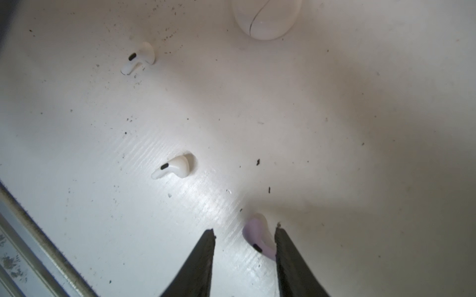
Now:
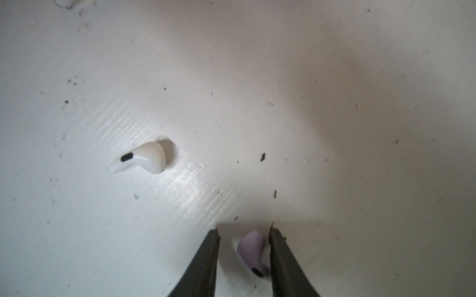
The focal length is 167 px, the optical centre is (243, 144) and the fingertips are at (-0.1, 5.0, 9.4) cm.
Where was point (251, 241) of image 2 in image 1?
[253, 225]
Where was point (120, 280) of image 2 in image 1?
[159, 259]
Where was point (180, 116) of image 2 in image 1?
[198, 137]
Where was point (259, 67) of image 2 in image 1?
[252, 98]
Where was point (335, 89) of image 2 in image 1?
[308, 108]
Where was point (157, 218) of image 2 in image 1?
[184, 211]
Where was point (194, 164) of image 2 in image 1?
[209, 170]
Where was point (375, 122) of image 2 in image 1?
[343, 130]
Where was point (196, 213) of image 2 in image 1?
[211, 207]
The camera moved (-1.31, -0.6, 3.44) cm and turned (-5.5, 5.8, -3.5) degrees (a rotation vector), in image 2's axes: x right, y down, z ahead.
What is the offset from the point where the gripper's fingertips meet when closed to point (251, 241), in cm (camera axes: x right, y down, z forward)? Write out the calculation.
In image 1: (253, 225)
Lens distortion: small
Without the rotation = (253, 225) rotated by (5.5, -5.8, 3.5) degrees = (232, 206)
Parallax in y = 206 - 241 = -35 px
Pixels from centre = 206 - 144 = 62 px
Depth = (focal length × move down - pixels from centre × move ahead) / parallax = (167 × (-0.6) - 62 × 3.44) / (-35) = (-100.2 - 213.28) / (-35) = -313.48 / (-35) = 9.0 cm
Right of the camera ≈ 0.4 cm
Down from the camera ≈ 4.9 cm
Offset = (right, down, depth) - fingertips = (0.4, 4.9, 9.0) - (-0.1, 5.0, 9.4) = (0.5, -0.1, -0.4) cm
If I closed now, would that point be between the fingertips? yes
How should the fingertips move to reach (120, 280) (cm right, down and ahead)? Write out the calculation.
In image 1: (159, 259)
Lens distortion: small
Without the rotation = (159, 259) rotated by (5.5, -5.8, 3.5) degrees = (136, 237)
Parallax in y = 237 - 280 = -43 px
Pixels from centre = 237 - 144 = 93 px
Depth = (focal length × move down - pixels from centre × move ahead) / parallax = (167 × (-0.6) - 93 × 3.44) / (-43) = (-100.2 - 319.92) / (-43) = -420.12 / (-43) = 9.8 cm
Right of the camera ≈ -7.2 cm
Down from the camera ≈ 7.5 cm
Offset = (right, down, depth) - fingertips = (-7.2, 7.5, 9.8) - (-0.1, 5.0, 9.4) = (-7.1, 2.5, 0.4) cm
If I closed now, would that point be between the fingertips? no
